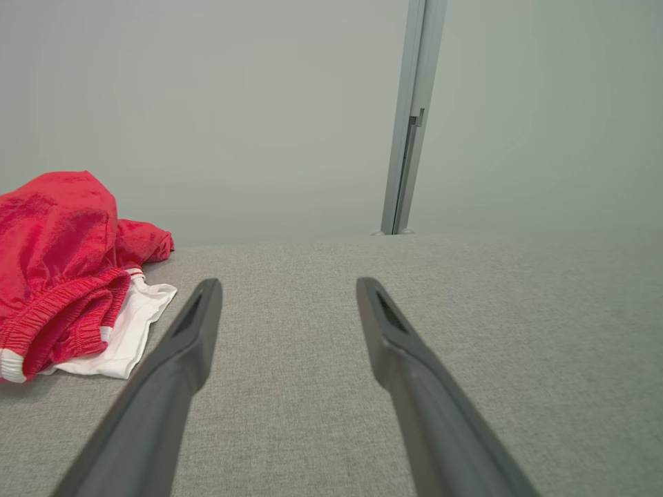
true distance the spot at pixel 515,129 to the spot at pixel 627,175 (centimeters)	35
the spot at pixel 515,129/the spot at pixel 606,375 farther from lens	spot at pixel 515,129
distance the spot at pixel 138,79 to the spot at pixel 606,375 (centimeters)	74
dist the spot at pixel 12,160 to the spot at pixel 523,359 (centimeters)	85
